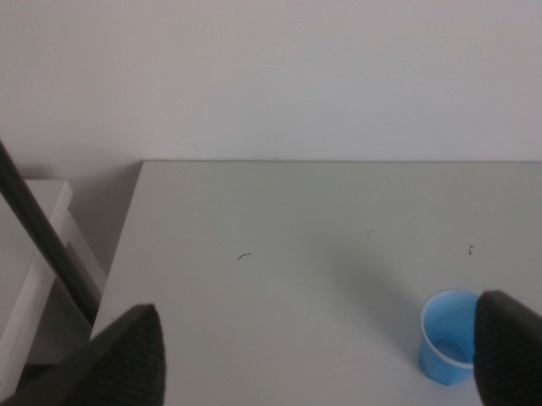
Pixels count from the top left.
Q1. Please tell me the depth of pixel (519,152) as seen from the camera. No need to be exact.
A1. That's 25 in.

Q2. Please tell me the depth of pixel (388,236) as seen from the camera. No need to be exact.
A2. That's 23 in.

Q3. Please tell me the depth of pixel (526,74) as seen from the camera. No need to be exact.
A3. That's 21 in.

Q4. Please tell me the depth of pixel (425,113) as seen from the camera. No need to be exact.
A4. That's 23 in.

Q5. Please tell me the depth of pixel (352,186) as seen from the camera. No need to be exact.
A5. That's 25 in.

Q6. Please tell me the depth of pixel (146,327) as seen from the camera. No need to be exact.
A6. That's 4 in.

